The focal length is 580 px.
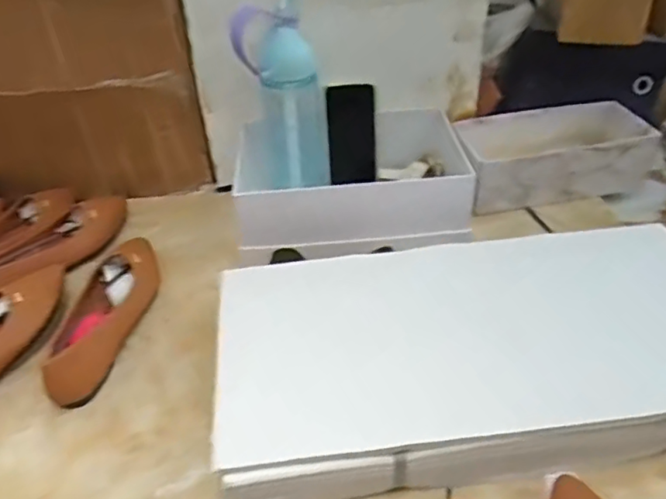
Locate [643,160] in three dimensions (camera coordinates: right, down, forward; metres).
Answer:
(0.454, -0.131, 0.845)

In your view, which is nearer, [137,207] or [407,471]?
[407,471]

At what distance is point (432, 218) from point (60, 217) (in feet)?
1.737

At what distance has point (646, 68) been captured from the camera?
34.66 inches

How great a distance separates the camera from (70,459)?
0.553m

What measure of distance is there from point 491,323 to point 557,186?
0.246 m

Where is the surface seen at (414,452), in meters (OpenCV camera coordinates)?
(0.070, 0.174, 0.496)

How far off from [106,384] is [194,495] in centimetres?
17.0

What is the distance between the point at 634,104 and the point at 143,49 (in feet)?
2.462

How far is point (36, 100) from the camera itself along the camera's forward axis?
83.1 centimetres

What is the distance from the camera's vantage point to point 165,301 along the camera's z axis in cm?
71.2

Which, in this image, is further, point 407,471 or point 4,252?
point 4,252

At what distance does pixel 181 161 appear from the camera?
35.26 inches

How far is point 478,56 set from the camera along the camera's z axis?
81.1 cm

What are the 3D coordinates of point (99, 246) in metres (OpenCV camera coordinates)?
(-0.320, -0.005, 0.792)

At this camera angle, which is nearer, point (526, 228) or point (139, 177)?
point (526, 228)

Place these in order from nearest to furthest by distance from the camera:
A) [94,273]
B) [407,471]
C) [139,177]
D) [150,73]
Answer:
[407,471] → [94,273] → [150,73] → [139,177]

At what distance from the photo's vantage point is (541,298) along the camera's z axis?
675 mm

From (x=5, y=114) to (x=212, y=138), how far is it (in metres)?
0.308

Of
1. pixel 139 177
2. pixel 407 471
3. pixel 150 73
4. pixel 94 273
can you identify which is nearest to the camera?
pixel 407 471

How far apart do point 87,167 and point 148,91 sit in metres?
0.170

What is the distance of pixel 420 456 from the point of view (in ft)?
1.636

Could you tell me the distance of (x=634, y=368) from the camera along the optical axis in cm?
64.7
